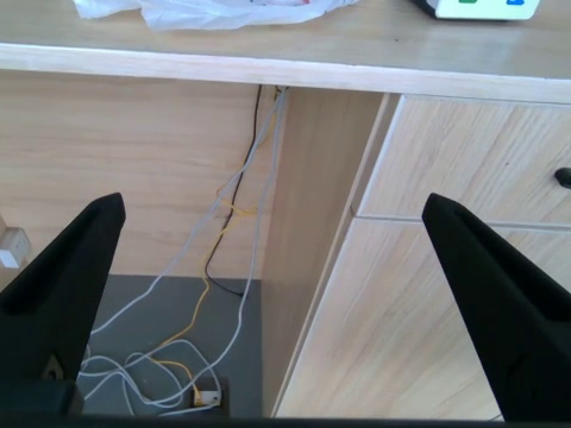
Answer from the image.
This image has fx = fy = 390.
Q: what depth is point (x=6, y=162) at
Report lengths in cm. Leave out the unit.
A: 91.1
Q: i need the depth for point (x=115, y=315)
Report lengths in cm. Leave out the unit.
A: 113.3
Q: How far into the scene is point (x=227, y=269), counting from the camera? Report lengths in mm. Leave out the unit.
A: 1238
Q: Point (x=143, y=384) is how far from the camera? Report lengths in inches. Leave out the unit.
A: 40.6
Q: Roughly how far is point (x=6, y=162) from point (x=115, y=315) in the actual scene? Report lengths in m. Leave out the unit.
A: 0.524
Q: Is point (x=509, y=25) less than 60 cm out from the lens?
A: Yep.
